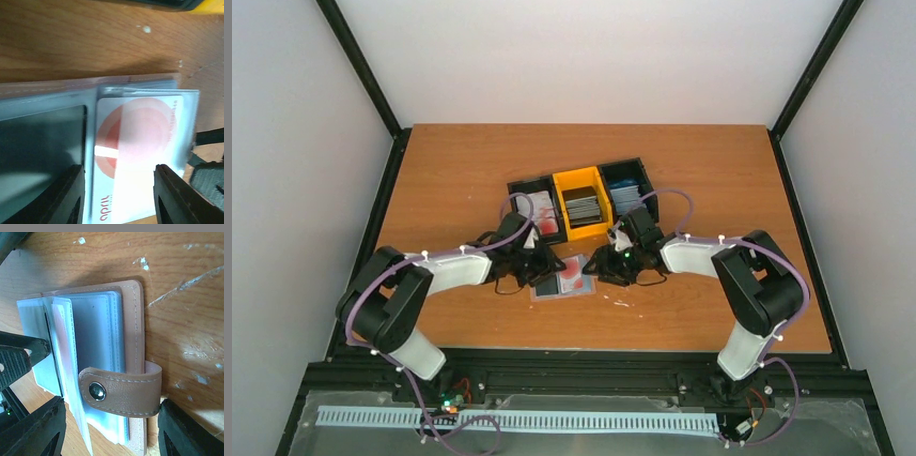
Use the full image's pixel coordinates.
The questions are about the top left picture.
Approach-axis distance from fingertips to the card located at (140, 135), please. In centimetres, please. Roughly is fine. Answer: ~3 centimetres
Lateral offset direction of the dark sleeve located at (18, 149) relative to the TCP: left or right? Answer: Left
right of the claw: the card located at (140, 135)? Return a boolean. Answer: True
